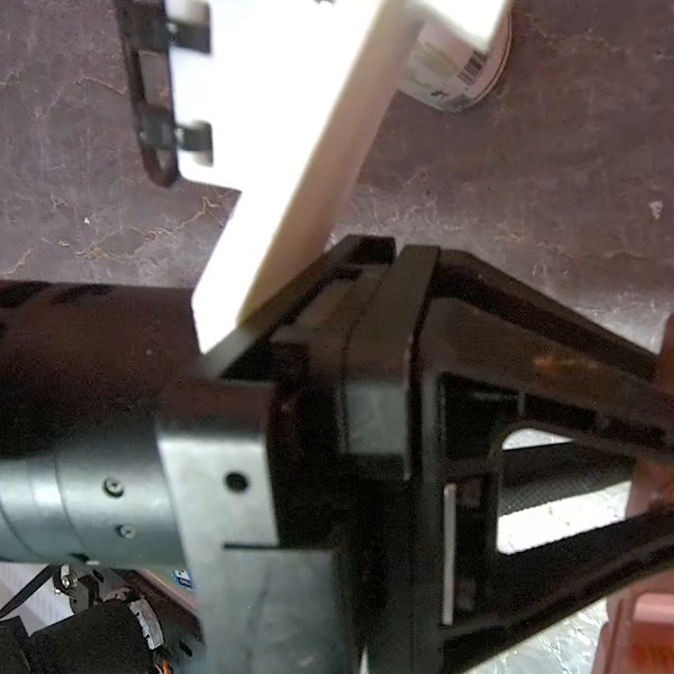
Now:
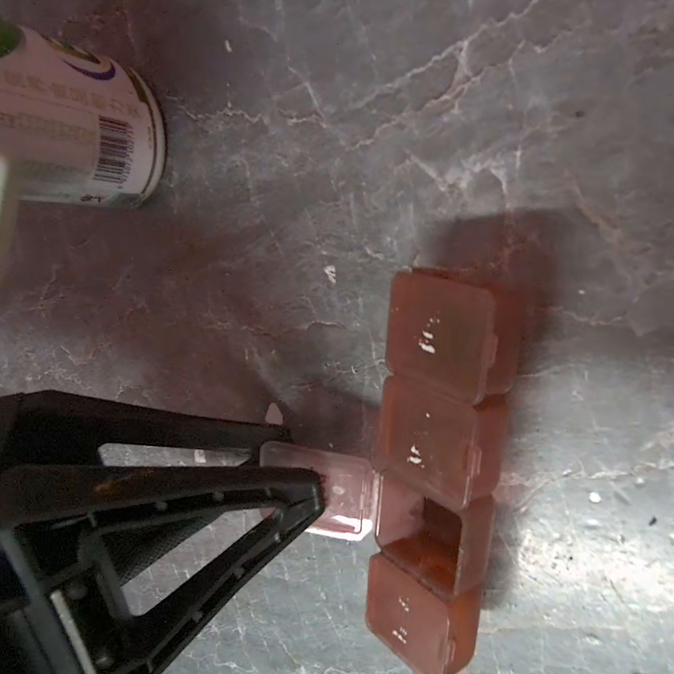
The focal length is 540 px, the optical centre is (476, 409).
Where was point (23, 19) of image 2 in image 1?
out of view
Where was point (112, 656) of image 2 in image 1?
moved
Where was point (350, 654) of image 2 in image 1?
hidden
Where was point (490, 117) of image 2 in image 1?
out of view
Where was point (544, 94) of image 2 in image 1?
out of view
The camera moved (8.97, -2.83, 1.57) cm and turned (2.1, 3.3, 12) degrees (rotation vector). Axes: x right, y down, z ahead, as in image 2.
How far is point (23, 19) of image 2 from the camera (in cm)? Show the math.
Match in image 1: out of view, so can't triangulate
Depth: about 22.0 cm
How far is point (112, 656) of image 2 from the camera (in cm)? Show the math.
Match in image 1: it moved, so can't triangulate
Depth: about 14.0 cm
